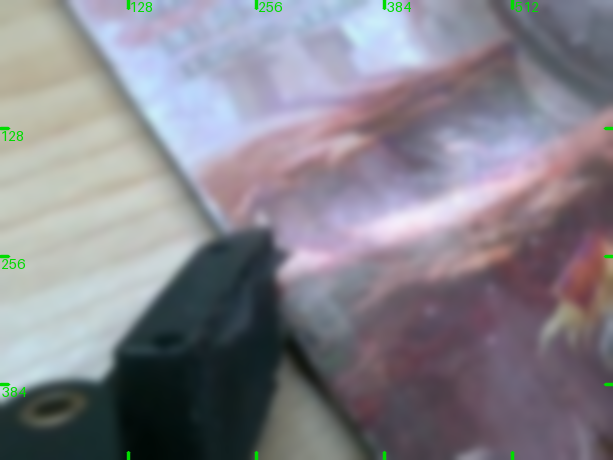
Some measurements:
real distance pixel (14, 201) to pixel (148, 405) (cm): 7.2
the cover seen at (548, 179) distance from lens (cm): 10.9
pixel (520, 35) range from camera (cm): 12.8
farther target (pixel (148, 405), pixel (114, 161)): pixel (114, 161)
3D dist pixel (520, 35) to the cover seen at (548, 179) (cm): 3.5
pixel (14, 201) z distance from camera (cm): 12.7
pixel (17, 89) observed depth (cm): 13.9
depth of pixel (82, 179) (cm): 12.9
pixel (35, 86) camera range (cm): 14.0
